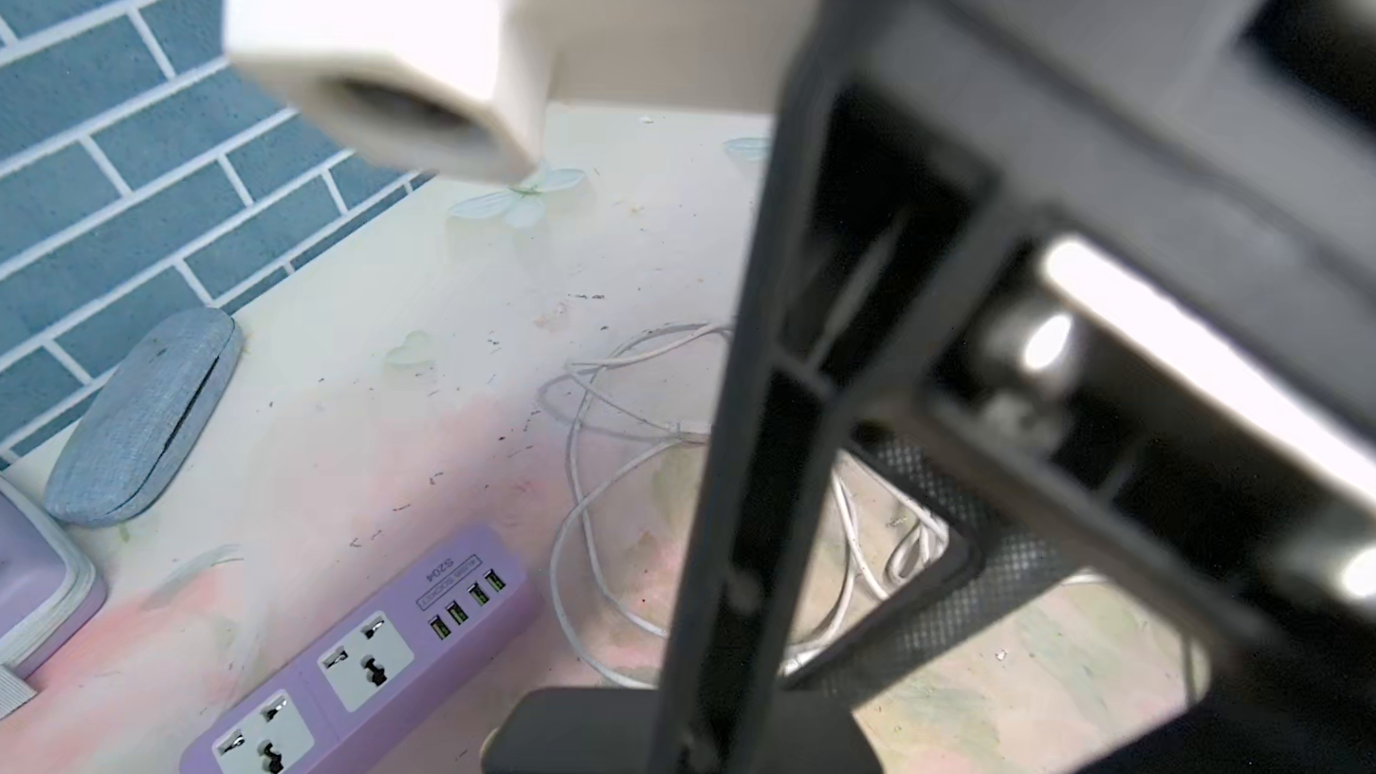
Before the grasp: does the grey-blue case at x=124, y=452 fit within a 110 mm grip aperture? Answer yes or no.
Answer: yes
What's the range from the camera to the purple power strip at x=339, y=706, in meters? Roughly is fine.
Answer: 0.27 m
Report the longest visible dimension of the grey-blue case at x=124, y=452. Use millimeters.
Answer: 150 mm
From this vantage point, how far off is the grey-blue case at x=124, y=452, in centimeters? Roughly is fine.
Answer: 36 cm
